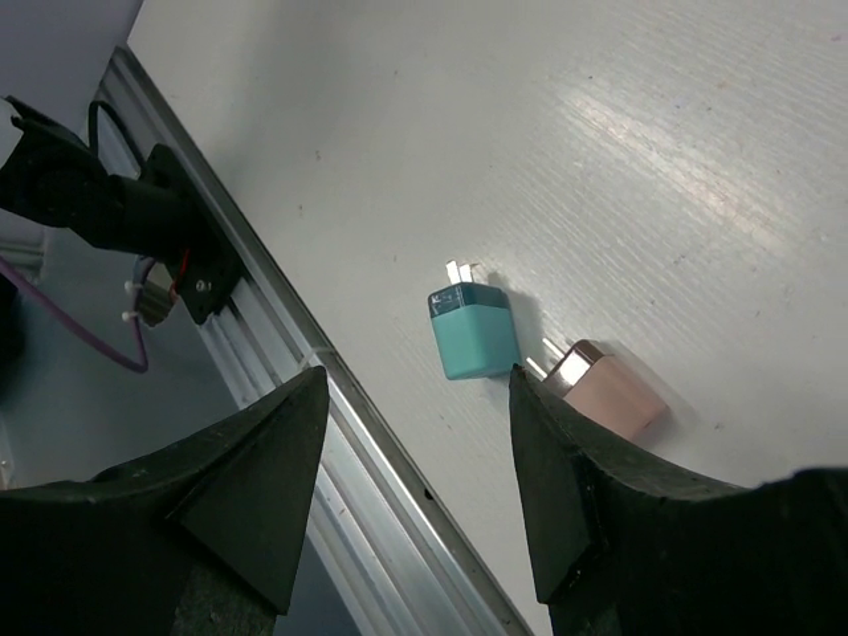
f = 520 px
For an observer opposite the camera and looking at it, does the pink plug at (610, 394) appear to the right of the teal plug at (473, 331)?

no

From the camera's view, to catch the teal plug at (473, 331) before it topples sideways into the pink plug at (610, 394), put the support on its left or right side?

right

